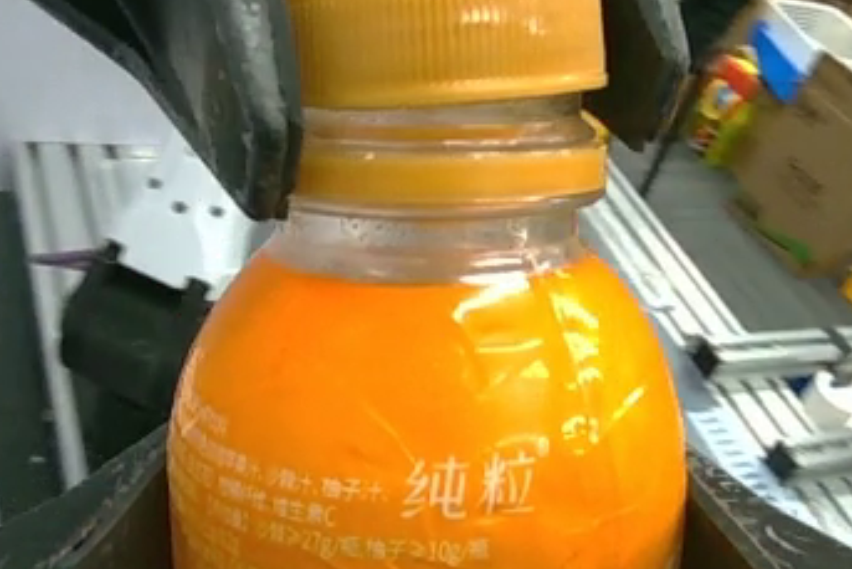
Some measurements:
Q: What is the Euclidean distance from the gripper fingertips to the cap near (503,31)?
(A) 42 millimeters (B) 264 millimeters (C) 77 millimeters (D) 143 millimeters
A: C
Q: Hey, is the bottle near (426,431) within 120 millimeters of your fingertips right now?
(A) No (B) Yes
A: B
